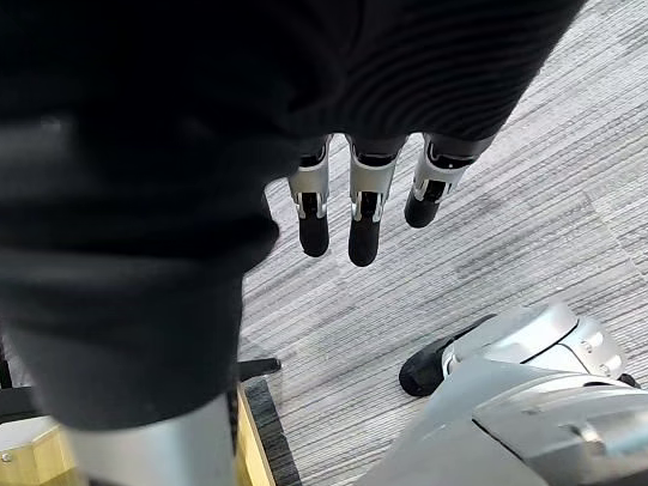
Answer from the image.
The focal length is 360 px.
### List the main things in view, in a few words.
Robot fingers, black sleeve, silver-white robot parts, streaked grey floor, yellowish object

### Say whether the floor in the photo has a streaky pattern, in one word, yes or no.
Yes

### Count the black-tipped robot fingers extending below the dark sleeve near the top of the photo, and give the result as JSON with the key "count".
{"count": 3}

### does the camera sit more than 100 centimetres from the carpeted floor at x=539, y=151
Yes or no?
no

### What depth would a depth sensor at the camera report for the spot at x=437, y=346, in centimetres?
~51.5 centimetres

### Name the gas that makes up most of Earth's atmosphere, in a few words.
Nitrogen gas

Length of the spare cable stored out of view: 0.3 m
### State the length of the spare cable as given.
The spare cable is 0.3 m long.

